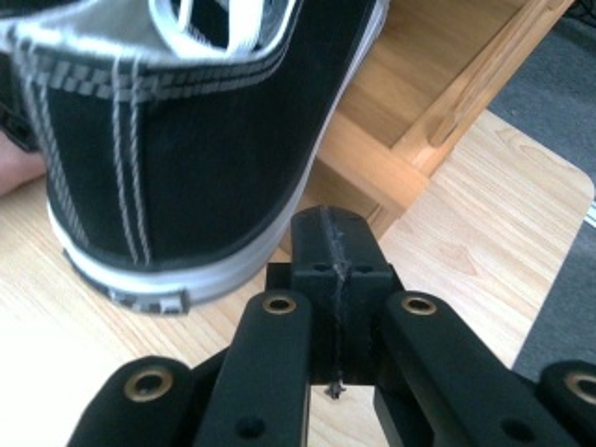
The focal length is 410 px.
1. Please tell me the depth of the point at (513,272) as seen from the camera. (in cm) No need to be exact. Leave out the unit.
38
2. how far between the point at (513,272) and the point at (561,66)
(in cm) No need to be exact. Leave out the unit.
146
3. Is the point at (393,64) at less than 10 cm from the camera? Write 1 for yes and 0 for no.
0
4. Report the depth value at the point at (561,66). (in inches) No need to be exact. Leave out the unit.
58
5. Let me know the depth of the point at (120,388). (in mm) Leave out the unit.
55
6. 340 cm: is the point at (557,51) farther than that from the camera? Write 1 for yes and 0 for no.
0
